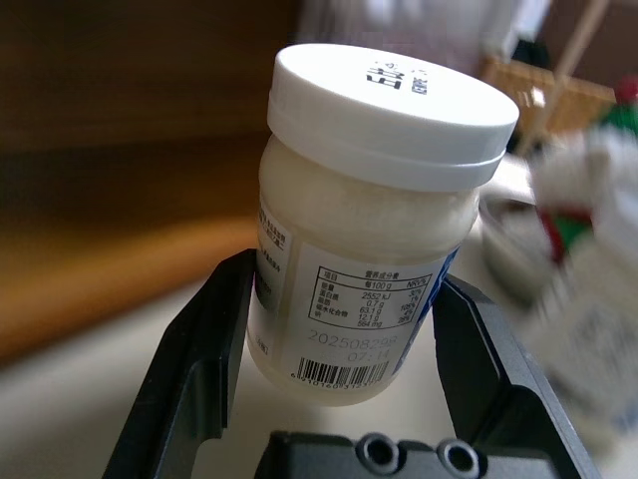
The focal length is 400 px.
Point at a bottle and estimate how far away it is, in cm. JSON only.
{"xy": [363, 250], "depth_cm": 7.9}
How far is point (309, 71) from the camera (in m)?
0.073
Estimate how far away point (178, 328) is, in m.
0.077
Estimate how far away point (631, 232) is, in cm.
13.1
